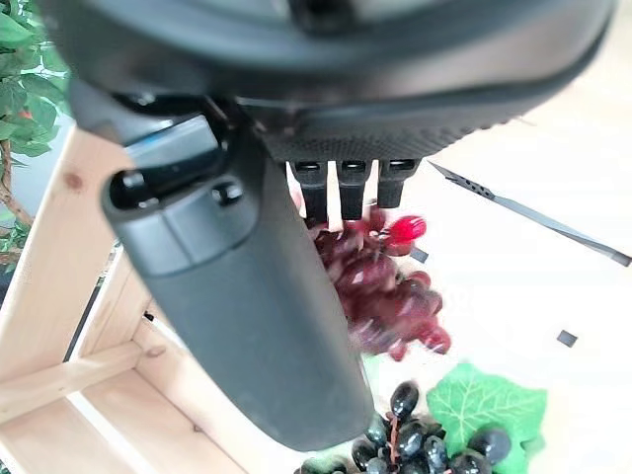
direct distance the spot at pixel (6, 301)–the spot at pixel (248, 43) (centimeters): 25.0
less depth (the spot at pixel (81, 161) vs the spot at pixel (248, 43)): spot at pixel (248, 43)
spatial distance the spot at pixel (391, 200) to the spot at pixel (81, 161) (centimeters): 17.5
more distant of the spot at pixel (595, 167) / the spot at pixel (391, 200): spot at pixel (595, 167)
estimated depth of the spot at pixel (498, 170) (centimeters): 20.1
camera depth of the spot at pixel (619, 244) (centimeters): 17.5
